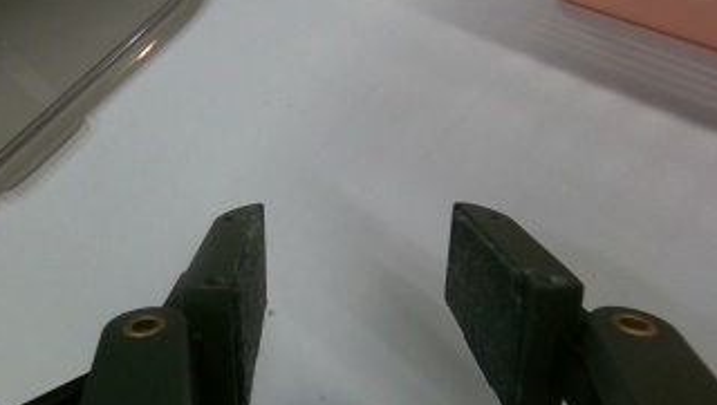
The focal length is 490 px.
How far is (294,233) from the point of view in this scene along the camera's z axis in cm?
15.0

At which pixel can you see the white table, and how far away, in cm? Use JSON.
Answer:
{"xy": [384, 92], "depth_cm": 17.4}

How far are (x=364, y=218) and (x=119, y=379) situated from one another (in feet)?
0.330

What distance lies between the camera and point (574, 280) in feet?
0.239

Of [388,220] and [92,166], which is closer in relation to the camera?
[388,220]

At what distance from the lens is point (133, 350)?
0.060 m

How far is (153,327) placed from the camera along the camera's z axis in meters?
0.065

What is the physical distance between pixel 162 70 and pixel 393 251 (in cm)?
12.7

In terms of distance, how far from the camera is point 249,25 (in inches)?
7.99

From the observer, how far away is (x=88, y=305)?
147 millimetres

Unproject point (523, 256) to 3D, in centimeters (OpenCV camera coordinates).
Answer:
(2.6, 0.9, 7.9)

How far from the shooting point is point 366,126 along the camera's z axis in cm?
16.7

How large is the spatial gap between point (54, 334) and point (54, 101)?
0.332 feet

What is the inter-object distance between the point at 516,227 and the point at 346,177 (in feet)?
0.250

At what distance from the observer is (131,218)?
0.162 m

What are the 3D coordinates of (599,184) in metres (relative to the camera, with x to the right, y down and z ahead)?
(0.068, -0.005, 0.144)

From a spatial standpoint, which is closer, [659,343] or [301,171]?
[659,343]

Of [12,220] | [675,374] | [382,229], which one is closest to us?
[675,374]
